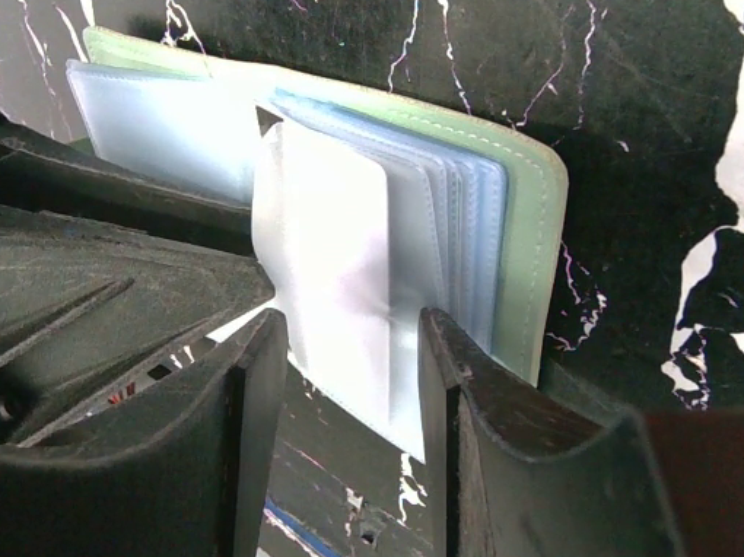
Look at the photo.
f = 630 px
- Does the green cover located at x=528, y=159 appear on the left or right relative to the tool tip?
- right
- How far from the camera would you say the green cover located at x=528, y=159 is in centimeters? Roughly is fine. Say it as you would aloud.
- twelve centimetres
